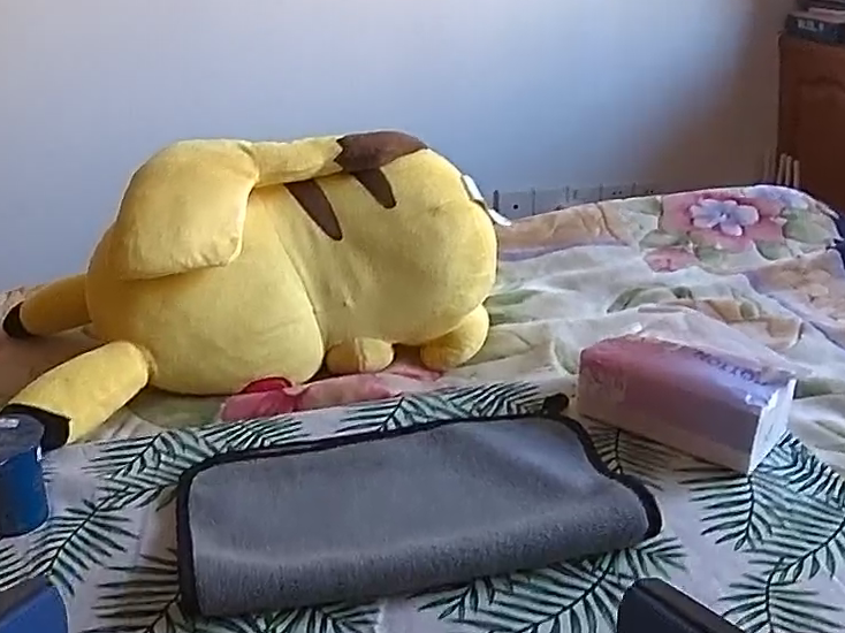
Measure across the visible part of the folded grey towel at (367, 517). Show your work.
Real size ≈ 28.4 cm
Opposite edges: (178, 547), (632, 477)
Size in the image = sqrt((632 - 178)^2 + (547 - 477)^2) = 459 px
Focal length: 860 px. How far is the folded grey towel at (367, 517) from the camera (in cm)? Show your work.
Depth = focal length * real size / size in the image = 860 * 28.4 / 459 = 53.2 cm
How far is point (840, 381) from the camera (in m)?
0.705
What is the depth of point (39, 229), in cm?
167.7
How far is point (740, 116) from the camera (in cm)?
179.2
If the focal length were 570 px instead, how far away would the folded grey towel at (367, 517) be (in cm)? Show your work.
Depth = focal length * real size / size in the image = 570 * 28.4 / 459 = 35.3 cm
